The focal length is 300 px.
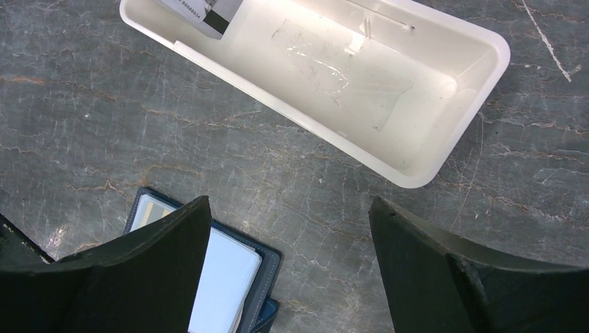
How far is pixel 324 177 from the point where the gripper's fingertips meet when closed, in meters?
0.104

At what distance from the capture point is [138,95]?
1.010 feet

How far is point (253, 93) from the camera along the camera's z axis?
0.668ft

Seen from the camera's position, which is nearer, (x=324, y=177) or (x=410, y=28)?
(x=410, y=28)

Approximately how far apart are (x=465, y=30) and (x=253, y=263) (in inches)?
8.61

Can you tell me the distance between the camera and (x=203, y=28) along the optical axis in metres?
0.270

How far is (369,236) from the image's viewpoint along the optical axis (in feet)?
0.780

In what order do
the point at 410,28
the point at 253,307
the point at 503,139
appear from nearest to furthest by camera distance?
the point at 410,28, the point at 503,139, the point at 253,307

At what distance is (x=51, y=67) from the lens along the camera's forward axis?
0.345 meters

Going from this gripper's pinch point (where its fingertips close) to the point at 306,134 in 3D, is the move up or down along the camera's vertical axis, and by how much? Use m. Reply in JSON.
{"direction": "up", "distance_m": 0.045}

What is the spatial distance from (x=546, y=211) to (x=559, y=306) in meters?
0.206

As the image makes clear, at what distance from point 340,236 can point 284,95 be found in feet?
0.417

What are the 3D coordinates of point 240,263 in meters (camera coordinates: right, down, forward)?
(-0.044, 0.081, 0.252)

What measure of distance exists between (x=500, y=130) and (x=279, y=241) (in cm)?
19.0

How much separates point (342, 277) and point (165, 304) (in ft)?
0.568

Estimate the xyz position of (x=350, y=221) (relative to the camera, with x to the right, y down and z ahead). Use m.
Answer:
(0.046, 0.044, 0.242)

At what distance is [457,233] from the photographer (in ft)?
0.722

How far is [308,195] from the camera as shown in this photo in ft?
0.830

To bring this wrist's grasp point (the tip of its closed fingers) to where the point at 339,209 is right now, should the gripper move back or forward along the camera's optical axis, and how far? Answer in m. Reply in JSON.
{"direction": "forward", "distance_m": 0.096}

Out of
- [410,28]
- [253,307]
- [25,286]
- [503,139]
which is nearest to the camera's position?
[25,286]

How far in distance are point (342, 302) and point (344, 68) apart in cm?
19.0

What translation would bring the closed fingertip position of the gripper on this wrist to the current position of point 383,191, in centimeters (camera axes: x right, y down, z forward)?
(7.3, 0.2, 8.6)

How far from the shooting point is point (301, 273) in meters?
0.252

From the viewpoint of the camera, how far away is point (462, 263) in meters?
0.069

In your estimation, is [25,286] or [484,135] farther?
[484,135]

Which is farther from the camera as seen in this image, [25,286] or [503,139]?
[503,139]

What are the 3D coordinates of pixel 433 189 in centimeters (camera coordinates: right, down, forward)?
(10.6, 1.7, 22.6)
